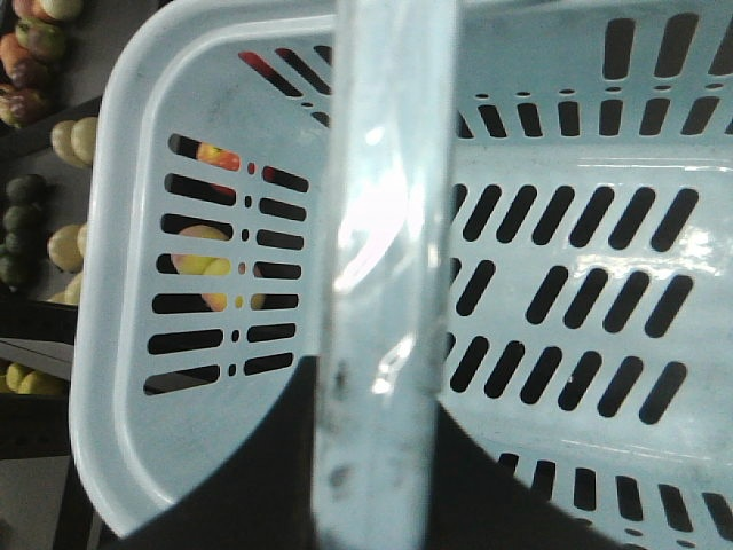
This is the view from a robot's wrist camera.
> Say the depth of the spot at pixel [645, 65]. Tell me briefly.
The spot at pixel [645, 65] sits 199 mm from the camera.
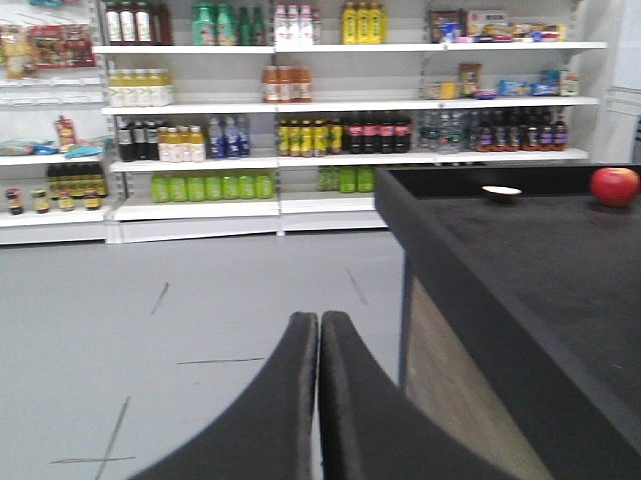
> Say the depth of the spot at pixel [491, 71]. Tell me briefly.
The spot at pixel [491, 71] sits 3018 mm from the camera.
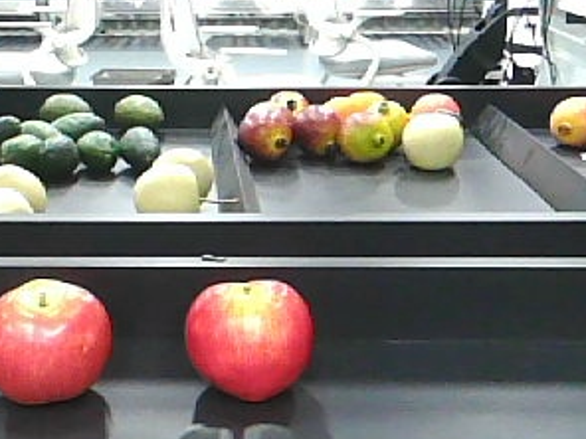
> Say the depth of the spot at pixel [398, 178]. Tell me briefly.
The spot at pixel [398, 178] sits 1348 mm from the camera.
